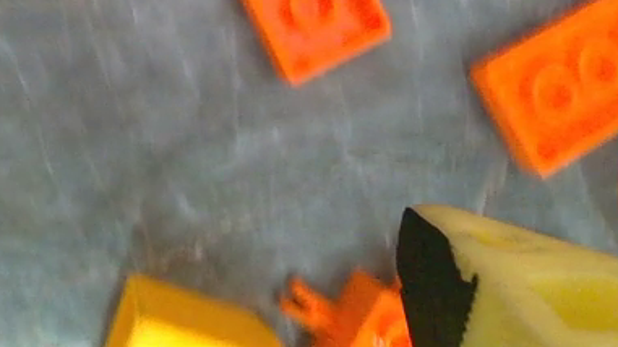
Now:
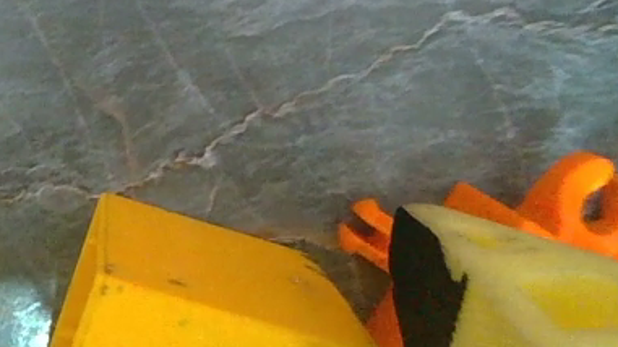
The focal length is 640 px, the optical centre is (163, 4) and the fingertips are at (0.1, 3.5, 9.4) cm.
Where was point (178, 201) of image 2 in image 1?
[179, 281]
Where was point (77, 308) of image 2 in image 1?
[124, 339]
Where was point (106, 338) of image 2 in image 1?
out of view
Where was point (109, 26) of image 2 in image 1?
[137, 168]
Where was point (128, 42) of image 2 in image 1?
[149, 178]
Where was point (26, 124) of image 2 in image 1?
[85, 230]
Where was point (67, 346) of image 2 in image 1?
out of view
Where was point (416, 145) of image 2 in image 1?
[328, 245]
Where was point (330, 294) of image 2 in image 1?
[270, 337]
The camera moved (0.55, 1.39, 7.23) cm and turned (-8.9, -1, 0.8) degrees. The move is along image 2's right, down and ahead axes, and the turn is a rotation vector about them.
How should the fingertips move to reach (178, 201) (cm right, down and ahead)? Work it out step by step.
Same point in image 1: (179, 281)
Lens distortion: small, but there's too little parallax to triangulate reliably
Estimated depth ≈ 10.7 cm
Right of the camera = (x − centre x) × depth ÷ focal length = (178 − 163) × 10.7 ÷ 640 = 0.3 cm
Down from the camera = (y − centre y) × depth ÷ focal length = (201 − 4) × 10.7 ÷ 640 = 3.3 cm
From the fingertips = (right, down, depth) − fingertips = (0.3, 3.3, 10.7) − (0.1, 3.5, 9.4) = (0.2, -0.2, 1.3) cm
Between the fingers? maybe
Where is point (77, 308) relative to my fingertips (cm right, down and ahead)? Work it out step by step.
Same point in image 1: (124, 339)
Lens distortion: small
Corrected for the turn = (124, 339) rotated by (8.9, 1, -0.8) degrees = (141, 221)
Shift in y = 221 − 308 = -87 px
Pixels from centre = 221 − 4 = 217 px
Depth = (focal length × move down − pixels from centre × move ahead) ÷ shift = (640 × 1.39 − 217 × 7.23) ÷ (-87) = (889.6 − 1568.91) ÷ (-87) = -679.31 ÷ (-87) = 7.8 cm
Right of the camera = (x − centre x) × depth ÷ focal length = (77 − 163) × 7.8 ÷ 640 = -1.0 cm
Down from the camera = (y − centre y) × depth ÷ focal length = (308 − 4) × 7.8 ÷ 640 = 3.7 cm
From the fingertips = (right, down, depth) − fingertips = (-1.0, 3.7, 7.8) − (0.1, 3.5, 9.4) = (-1.1, 0.2, -1.6) cm
Between the fingers? yes
